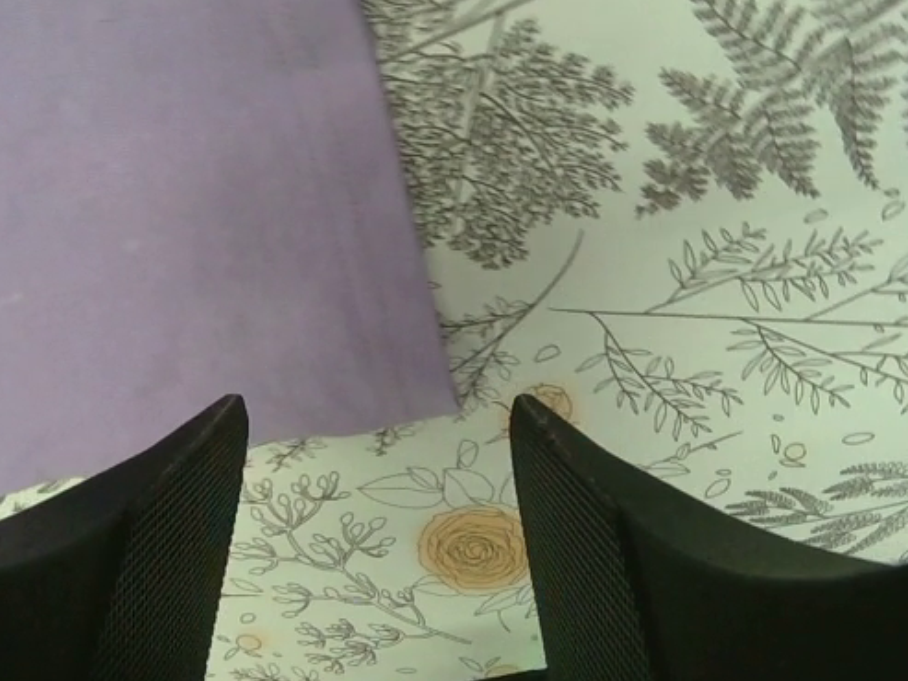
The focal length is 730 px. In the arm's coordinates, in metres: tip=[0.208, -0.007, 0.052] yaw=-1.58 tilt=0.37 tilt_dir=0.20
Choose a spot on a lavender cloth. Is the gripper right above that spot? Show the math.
Lavender cloth: at (102, 203)
Going straight down, the gripper lands at: (394, 306)
Offset right in the image ≈ -0.073 m
Offset up in the image ≈ 0.026 m
Image right, in the arm's axes = (cos(yaw), sin(yaw)) = (cos(-1.58), sin(-1.58)) = (-0.009, -1.000)
Image up, in the arm's axes = (-sin(yaw), cos(yaw)) = (1.000, -0.009)
Move = offset right × image right + offset up × image up = -0.073 × (-0.009, -1.000) + 0.026 × (1.000, -0.009) = (0.027, 0.073) m
Target = tip + move = (0.208, -0.007) + (0.027, 0.073) = (0.235, 0.066) m
Distance to move = √(0.027² + 0.073²) = 0.078 m
Lined up (within 0.02 m)? 0.078 ≥ 0.02, so no
